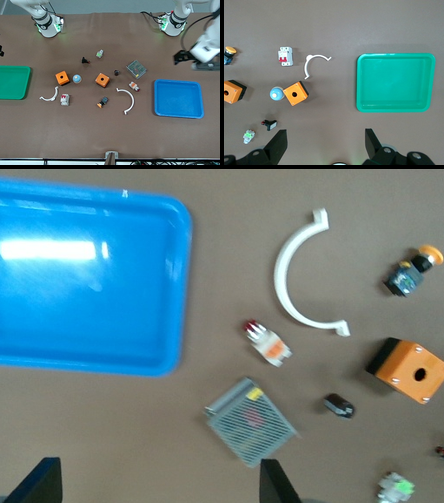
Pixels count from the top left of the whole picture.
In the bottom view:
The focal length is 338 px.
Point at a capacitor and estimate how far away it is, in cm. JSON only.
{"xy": [337, 406], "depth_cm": 54.2}
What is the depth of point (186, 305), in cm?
53.7
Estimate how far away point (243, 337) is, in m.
0.55
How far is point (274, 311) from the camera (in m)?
0.55
